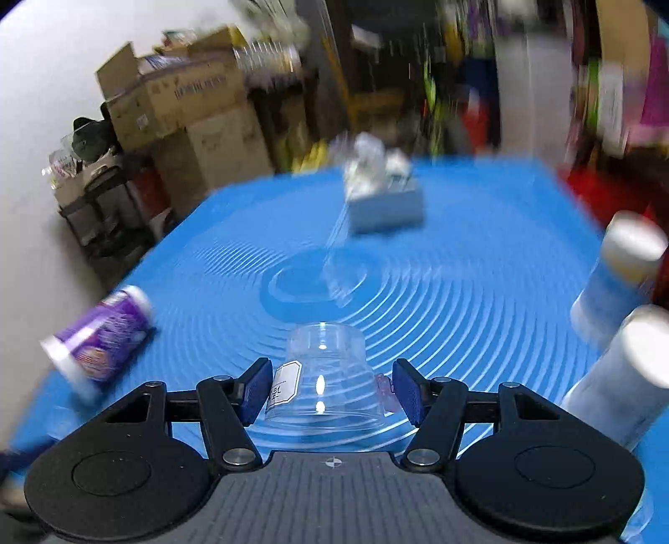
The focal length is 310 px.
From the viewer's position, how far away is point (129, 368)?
0.26 metres

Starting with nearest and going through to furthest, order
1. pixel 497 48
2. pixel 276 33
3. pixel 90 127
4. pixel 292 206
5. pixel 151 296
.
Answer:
1. pixel 151 296
2. pixel 292 206
3. pixel 90 127
4. pixel 497 48
5. pixel 276 33

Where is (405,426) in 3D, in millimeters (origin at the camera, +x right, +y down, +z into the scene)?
(44, 80, 176)

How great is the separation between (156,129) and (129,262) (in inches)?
19.85

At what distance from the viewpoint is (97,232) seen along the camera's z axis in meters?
1.02

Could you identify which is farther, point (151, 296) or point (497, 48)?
point (497, 48)

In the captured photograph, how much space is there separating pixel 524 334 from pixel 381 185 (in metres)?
0.22

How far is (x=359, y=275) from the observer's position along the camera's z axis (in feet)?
0.98

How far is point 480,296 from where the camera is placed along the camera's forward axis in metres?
0.24

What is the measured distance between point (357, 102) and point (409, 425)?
2.03 m

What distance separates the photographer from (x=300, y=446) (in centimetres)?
18.0

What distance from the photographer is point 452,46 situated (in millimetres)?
1618

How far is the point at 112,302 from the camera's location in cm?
25.7

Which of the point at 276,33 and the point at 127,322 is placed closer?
the point at 127,322

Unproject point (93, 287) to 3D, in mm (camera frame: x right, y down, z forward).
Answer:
(-1059, -33, 1091)

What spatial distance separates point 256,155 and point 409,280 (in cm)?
109.2

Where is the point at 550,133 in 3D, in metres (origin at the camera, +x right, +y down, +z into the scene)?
(0.919, -0.683, 0.957)

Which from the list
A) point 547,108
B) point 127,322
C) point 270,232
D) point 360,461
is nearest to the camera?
point 360,461

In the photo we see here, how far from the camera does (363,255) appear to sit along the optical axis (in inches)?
12.71

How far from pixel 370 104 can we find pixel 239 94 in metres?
1.07

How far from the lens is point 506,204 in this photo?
13.72 inches

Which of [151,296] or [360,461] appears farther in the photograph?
[151,296]

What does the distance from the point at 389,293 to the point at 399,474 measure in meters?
0.22
